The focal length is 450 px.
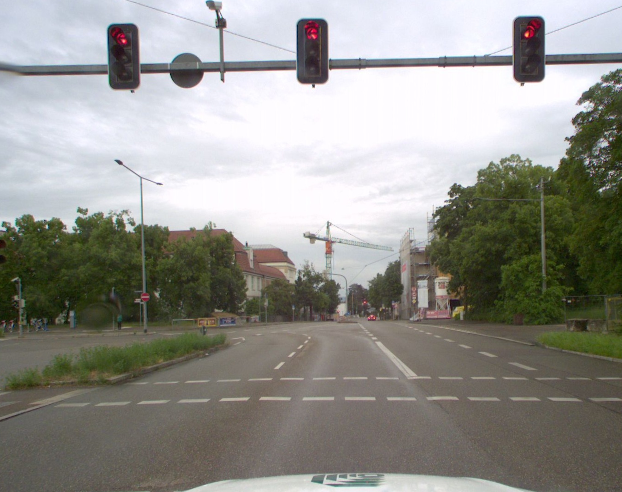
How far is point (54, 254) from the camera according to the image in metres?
53.8

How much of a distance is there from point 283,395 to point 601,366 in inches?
343

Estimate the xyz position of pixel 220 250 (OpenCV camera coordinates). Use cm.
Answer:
(-1172, 82, 6009)

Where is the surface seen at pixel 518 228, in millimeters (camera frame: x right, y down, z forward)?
(16968, -1344, 35881)

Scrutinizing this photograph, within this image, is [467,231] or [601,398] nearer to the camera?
[601,398]

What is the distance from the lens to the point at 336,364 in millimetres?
11563

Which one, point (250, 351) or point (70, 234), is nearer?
point (250, 351)

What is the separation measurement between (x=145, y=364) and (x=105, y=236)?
153ft

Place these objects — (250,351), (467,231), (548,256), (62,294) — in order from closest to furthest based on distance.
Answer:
(250,351), (548,256), (467,231), (62,294)

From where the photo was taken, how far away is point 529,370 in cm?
1033

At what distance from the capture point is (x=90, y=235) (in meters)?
51.9

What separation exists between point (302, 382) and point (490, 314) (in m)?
35.4

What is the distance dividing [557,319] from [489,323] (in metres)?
5.18

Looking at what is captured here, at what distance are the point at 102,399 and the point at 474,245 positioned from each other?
3568 centimetres

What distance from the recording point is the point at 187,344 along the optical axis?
15.6m

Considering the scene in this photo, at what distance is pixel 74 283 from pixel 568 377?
60.0 metres

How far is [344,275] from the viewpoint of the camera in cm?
5447

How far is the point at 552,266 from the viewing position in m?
34.1

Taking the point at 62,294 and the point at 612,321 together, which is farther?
the point at 62,294

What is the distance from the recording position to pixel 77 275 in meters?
54.1

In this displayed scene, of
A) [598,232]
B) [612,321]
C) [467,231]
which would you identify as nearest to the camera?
[598,232]

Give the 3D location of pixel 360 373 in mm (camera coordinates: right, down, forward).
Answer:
(1170, 2903, 9979)

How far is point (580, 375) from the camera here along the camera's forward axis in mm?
9511
